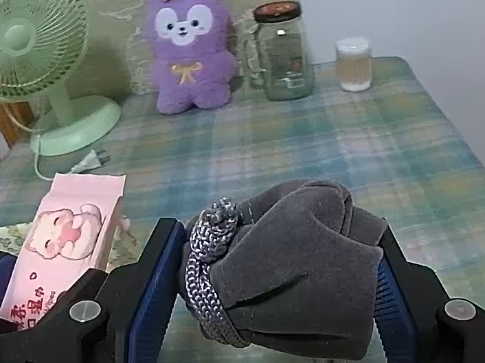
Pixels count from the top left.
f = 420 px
[request] 6 cm of clearance, enough for the grey cloth pouch?
A) Yes B) No
[reply] A
